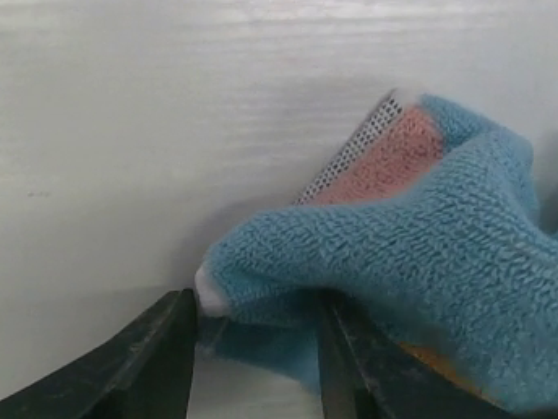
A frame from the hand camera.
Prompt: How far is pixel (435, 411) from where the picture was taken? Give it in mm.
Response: 76 millimetres

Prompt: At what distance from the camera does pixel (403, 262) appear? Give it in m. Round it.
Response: 0.12 metres

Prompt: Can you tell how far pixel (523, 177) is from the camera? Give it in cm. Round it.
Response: 14 centimetres

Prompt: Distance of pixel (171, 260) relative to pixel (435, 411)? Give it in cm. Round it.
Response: 8 centimetres

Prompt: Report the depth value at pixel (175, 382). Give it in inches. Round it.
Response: 5 inches

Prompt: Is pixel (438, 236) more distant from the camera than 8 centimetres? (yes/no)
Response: yes

